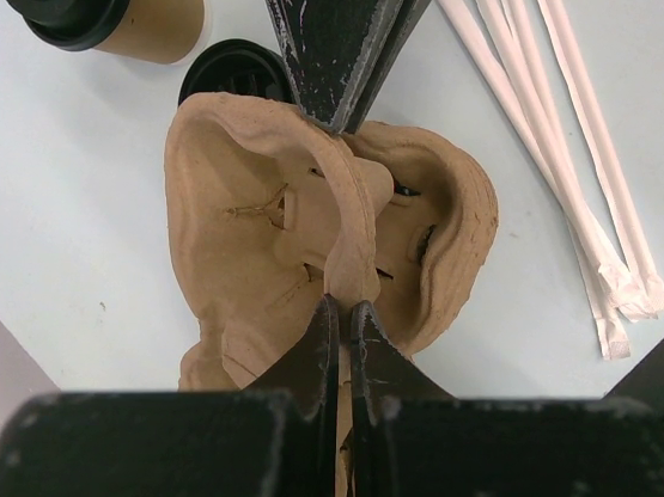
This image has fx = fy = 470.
depth to the surface at <287, 34> ... 11.9cm.
deeper of the surface at <604, 32> and the surface at <136, 183> ... The surface at <136, 183>.
the surface at <352, 336> range from camera ... 11.1cm.
the surface at <352, 336> → the surface at <136, 183> length ... 32.0cm.
the surface at <152, 24> to the surface at <298, 23> dist ... 22.1cm.
closest between the surface at <298, 23> and the surface at <528, 275> ... The surface at <298, 23>.
depth to the surface at <152, 24> ... 29.4cm.
